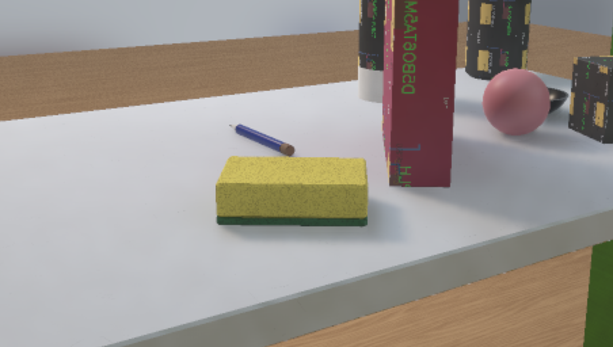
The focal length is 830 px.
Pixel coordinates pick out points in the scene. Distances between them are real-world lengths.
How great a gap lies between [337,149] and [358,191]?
0.208 m

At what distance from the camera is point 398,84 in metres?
0.677

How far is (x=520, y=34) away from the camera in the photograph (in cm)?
112.4

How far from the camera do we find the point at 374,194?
0.686 m

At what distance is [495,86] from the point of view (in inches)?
33.06

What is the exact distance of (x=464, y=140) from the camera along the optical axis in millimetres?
847

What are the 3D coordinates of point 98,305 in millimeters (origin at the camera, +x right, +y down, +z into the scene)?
(-121, 76, 499)

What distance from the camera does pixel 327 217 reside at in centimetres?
61.6

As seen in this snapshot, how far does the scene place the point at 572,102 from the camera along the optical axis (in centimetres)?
88.1

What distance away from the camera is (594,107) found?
0.842 metres

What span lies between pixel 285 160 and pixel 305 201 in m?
0.064

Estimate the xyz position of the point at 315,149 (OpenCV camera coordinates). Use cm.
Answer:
(0.9, -2.3, 81.2)
